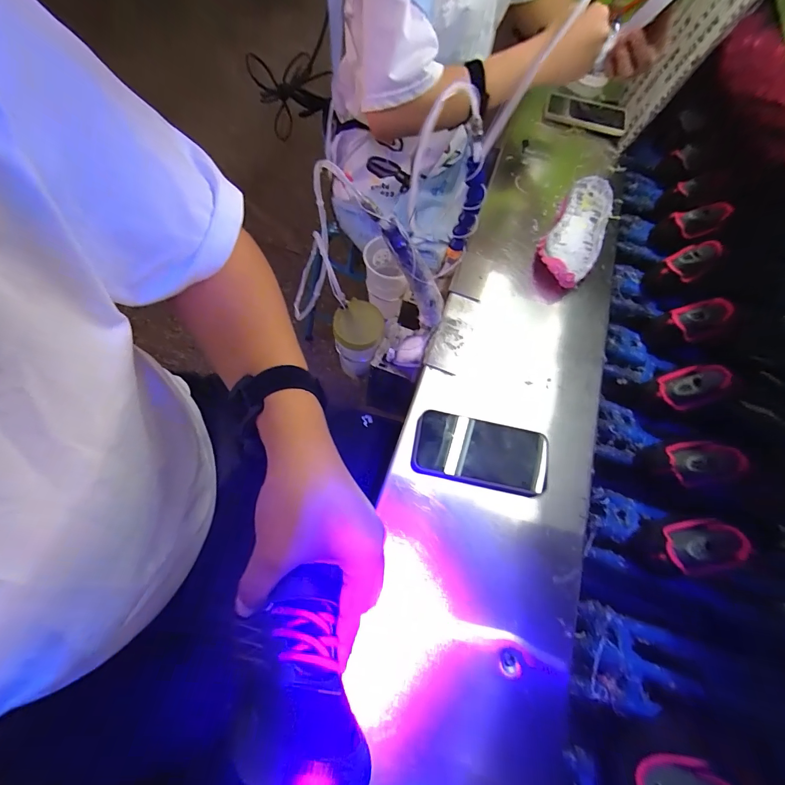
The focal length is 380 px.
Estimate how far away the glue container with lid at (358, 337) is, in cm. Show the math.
Opposite edges: (357, 299), (357, 378)
True size parallel to the image plane: about 12.6 cm
Size in the image = 378 - 299 = 79 px
Depth = focal length * true size / size in the image = 380 * 12.6 / 79 = 60.6 cm
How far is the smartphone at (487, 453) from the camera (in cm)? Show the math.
Opposite edges: (414, 439), (546, 467)
True size parallel to the image plane: about 16.2 cm
Size in the image = sqrt((546 - 414)^2 + (467 - 439)^2) = 135 px
Depth = focal length * true size / size in the image = 380 * 16.2 / 135 = 45.6 cm
